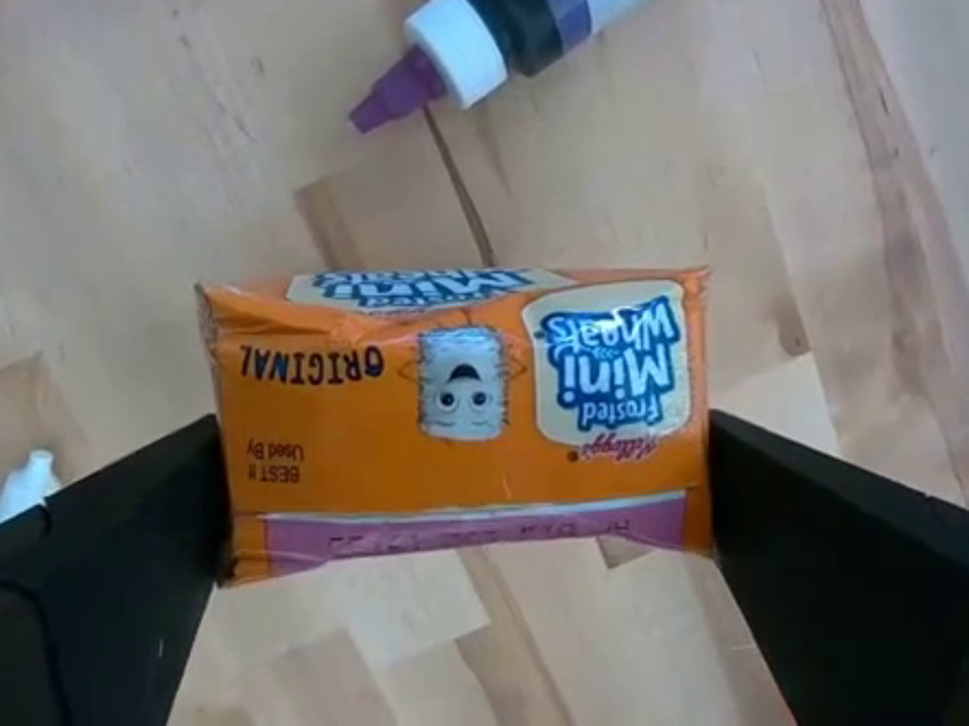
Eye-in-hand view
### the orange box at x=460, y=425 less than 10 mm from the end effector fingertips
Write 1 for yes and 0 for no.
0

